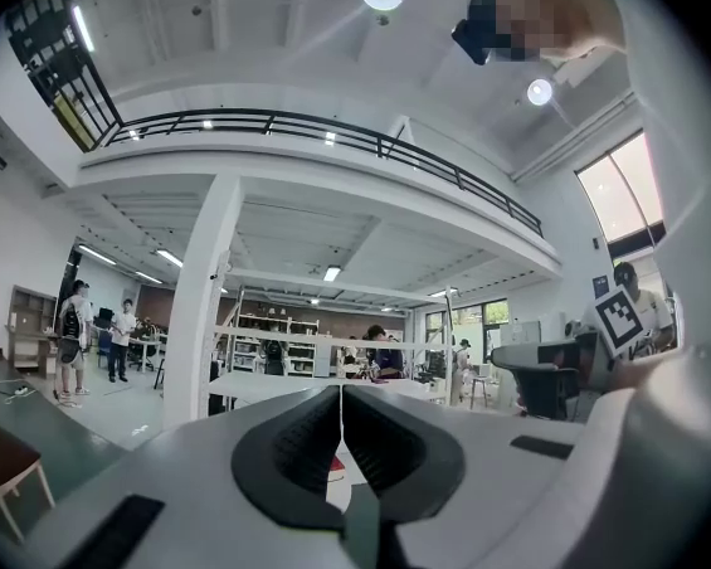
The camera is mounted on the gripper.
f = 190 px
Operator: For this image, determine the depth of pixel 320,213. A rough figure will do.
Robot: Estimated at 2.2 m.
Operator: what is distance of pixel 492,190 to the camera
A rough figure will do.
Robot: Depth: 2.8 m.
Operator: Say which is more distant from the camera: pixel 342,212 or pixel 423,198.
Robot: The more distant is pixel 342,212.
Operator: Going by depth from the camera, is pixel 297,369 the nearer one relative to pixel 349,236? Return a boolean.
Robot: false
